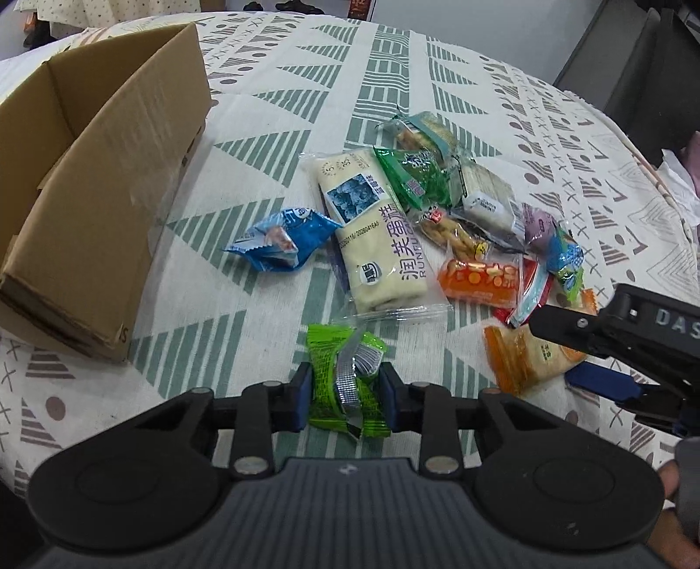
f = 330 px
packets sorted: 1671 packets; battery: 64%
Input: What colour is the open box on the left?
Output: Brown
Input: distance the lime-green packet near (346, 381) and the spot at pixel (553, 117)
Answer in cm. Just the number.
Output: 48.1
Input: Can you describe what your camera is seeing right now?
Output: My black gripper is around a small green packet above a patterned tablecloth, with an assortment of wrapped snacks further back and an open cardboard box on the left.
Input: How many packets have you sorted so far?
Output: 1671 packets
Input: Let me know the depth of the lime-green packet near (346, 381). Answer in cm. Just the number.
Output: 13.0
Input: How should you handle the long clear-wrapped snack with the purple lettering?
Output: Grip it gently, without crushing it
